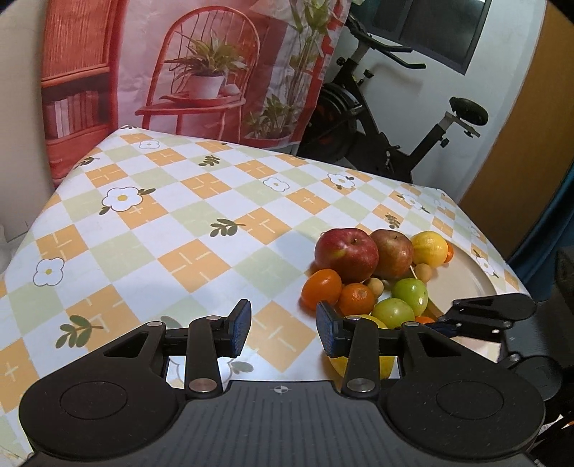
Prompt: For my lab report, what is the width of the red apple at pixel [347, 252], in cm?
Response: 6.8 centimetres

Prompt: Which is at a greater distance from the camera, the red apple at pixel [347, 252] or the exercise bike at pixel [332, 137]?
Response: The exercise bike

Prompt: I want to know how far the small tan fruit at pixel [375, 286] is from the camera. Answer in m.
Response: 0.286 metres

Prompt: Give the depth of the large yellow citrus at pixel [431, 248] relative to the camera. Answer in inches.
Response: 13.2 inches

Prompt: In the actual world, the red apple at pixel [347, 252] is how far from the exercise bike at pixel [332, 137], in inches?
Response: 52.5 inches

